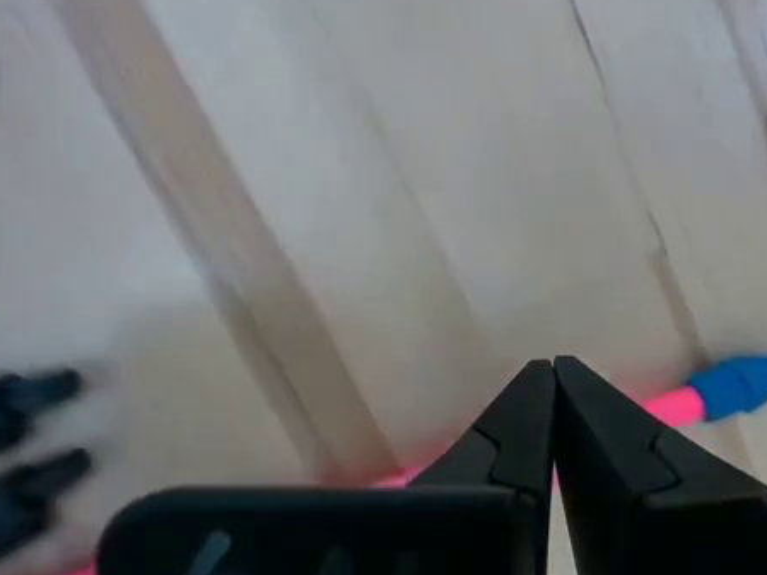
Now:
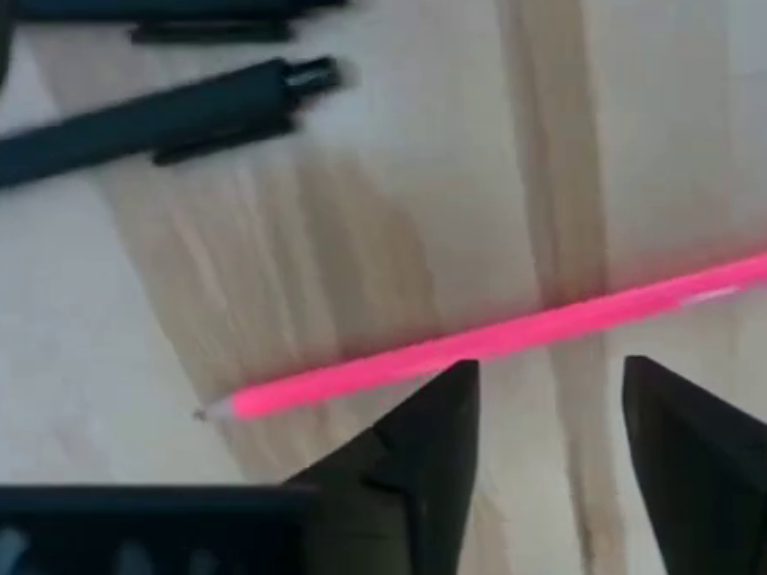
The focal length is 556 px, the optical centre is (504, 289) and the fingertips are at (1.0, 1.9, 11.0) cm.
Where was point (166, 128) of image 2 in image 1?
out of view
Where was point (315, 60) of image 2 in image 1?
[62, 453]
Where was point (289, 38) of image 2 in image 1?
[28, 440]
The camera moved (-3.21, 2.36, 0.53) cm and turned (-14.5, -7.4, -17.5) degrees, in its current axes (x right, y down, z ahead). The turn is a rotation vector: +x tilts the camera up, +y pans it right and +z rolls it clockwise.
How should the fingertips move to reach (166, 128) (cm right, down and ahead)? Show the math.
Match in image 1: out of view, so can't triangulate
Depth: about 10.6 cm
Right of the camera = (x - centre x) * depth / focal length = (166 - 504) * 10.6 / 556 = -6.4 cm
Down from the camera = (y - centre y) * depth / focal length = (128 - 289) * 10.6 / 556 = -3.1 cm
Offset = (right, down, depth) - fingertips = (-6.4, -3.1, 10.6) - (1.0, 1.9, 11.0) = (-7.4, -5.0, -0.4) cm
Would the fingertips close on that exact spot? no
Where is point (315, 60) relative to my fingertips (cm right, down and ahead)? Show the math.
Match in image 1: (62, 453)
Lens distortion: small
Without the rotation = (62, 453) rotated by (14.5, 7.4, 17.5) degrees = (167, 187)
Parallax in x = 167 - 315 = -148 px
Pixels from centre = 167 - 504 = -337 px
Depth = (focal length * move right - pixels from centre * move ahead) / parallax = (556 * (-3.21) - (-337) * 0.53) / (-148) = (-1784.76 - (-178.61)) / (-148) = -1606.15 / (-148) = 10.9 cm
Right of the camera = (x - centre x) * depth / focal length = (315 - 504) * 10.9 / 556 = -3.7 cm
Down from the camera = (y - centre y) * depth / focal length = (60 - 289) * 10.9 / 556 = -4.5 cm
Offset = (right, down, depth) - fingertips = (-3.7, -4.5, 10.9) - (1.0, 1.9, 11.0) = (-4.7, -6.4, -0.1) cm
Would the fingertips close on that exact spot? no
